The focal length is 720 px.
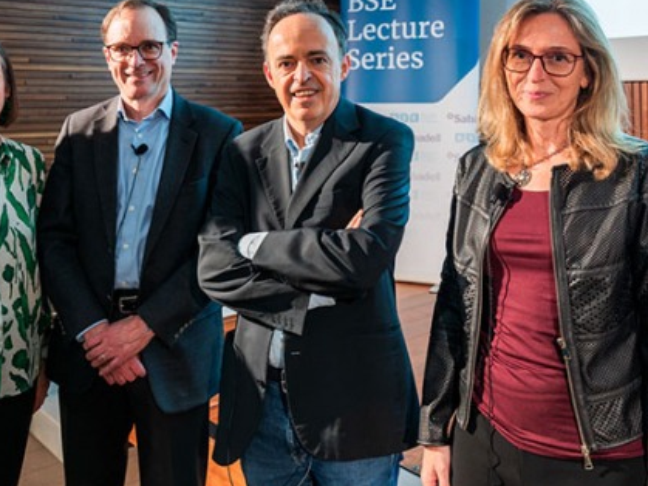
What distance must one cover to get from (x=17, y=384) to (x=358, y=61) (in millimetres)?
5189

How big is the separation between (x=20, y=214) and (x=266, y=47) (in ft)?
2.83

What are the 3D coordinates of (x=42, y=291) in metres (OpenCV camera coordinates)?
(-0.84, 0.15, 2.10)

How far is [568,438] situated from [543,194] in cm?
49

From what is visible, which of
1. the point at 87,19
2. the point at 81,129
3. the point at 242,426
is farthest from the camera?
the point at 87,19

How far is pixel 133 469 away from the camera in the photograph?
11.8 ft

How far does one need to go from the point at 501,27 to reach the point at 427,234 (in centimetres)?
515

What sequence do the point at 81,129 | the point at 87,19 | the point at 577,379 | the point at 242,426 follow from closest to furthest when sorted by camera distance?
the point at 577,379, the point at 242,426, the point at 81,129, the point at 87,19

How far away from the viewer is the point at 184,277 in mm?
2018

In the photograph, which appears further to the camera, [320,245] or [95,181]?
[95,181]

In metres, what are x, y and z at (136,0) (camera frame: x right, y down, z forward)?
(-0.54, -0.70, 2.03)

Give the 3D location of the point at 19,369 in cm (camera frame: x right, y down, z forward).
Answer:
(-86, 36, 199)

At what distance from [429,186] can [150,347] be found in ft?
15.9

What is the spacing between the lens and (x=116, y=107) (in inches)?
84.5

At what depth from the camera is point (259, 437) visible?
5.83 feet

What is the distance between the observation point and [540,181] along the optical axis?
152cm

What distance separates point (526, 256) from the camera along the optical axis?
1.50m

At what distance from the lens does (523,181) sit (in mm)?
1537

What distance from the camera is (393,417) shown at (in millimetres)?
1734

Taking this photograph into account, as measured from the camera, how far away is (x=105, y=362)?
1.98 metres

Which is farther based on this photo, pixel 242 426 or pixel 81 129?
pixel 81 129

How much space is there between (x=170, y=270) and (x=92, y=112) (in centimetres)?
57

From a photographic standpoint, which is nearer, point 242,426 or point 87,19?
point 242,426
